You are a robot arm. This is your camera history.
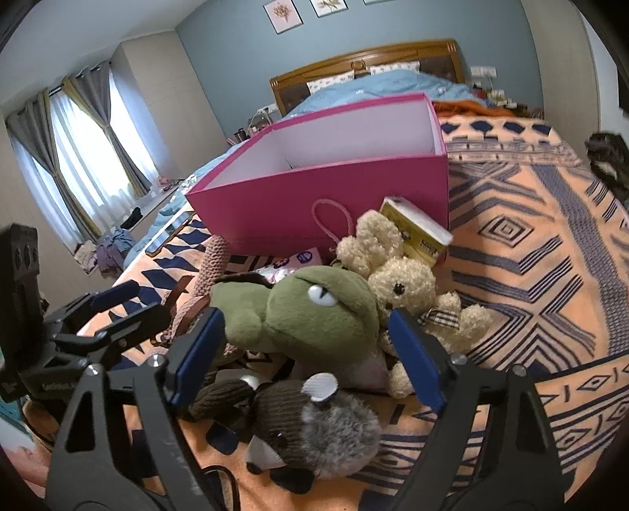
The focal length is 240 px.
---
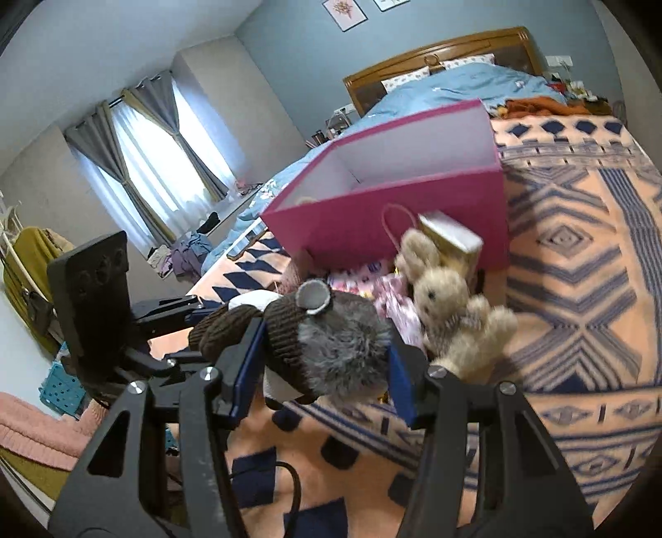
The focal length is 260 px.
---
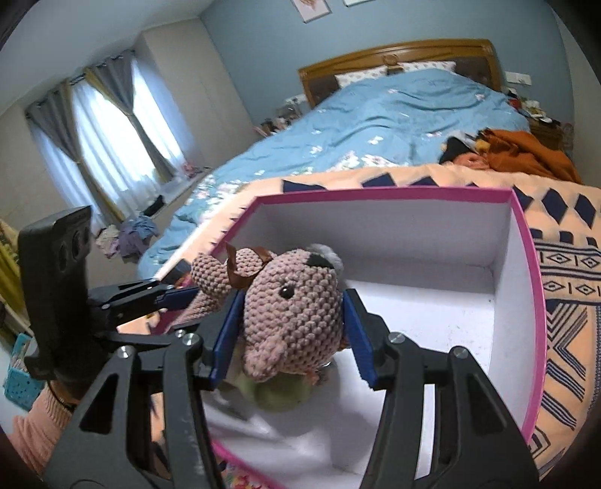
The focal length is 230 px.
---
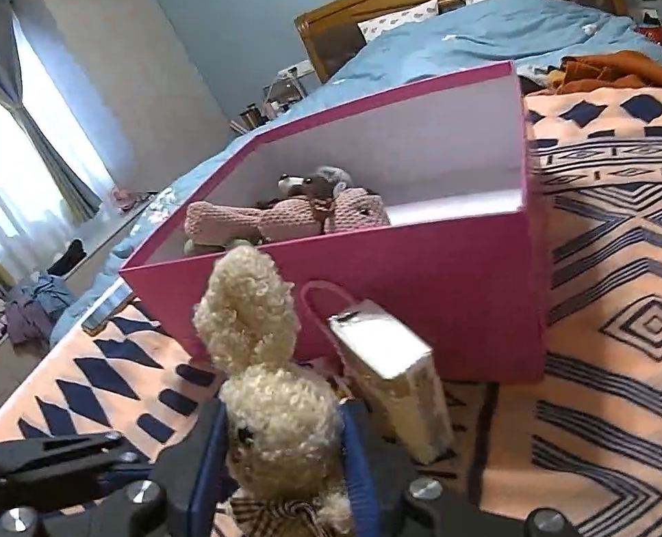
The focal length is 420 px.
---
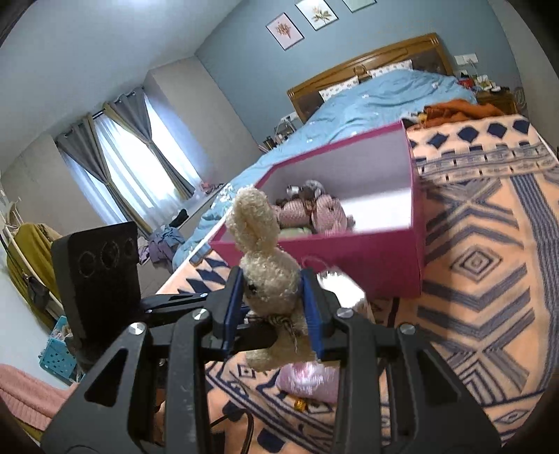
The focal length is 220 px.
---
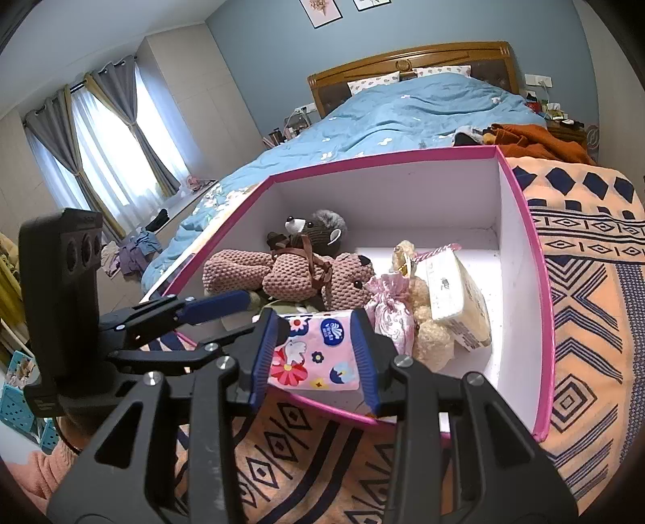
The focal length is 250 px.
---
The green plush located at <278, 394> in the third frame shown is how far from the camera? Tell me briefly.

Depth: 15.1 centimetres.

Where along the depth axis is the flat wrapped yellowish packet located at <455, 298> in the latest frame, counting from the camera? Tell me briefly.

Approximately 13.1 centimetres.

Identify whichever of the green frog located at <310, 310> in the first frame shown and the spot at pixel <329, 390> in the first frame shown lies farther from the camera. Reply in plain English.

Probably the green frog located at <310, 310> in the first frame shown.

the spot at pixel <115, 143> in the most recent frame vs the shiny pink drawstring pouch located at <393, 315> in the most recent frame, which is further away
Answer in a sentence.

The spot at pixel <115, 143> in the most recent frame is more distant.

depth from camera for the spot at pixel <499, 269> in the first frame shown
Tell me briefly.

16.2 centimetres from the camera.

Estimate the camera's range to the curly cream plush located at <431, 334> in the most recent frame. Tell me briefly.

I'd say 13.3 centimetres.

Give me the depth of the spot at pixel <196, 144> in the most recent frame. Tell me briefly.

211.9 centimetres or so.

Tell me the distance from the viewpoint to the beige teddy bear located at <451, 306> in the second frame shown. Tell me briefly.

Close to 15.3 centimetres.

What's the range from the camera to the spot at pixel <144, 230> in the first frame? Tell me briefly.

Somewhere near 190.3 centimetres.

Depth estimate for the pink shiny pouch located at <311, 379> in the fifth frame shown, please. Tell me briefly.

Depth: 15.6 centimetres.

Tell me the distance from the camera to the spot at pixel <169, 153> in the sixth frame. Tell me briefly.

It's 220.6 centimetres away.

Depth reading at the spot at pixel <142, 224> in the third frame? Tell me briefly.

180.0 centimetres, roughly.

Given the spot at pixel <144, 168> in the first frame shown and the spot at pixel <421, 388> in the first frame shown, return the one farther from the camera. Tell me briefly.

The spot at pixel <144, 168> in the first frame shown.

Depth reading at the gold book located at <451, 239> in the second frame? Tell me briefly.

Close to 16.4 centimetres.

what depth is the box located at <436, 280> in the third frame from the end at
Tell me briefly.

Estimated at 18.4 centimetres.

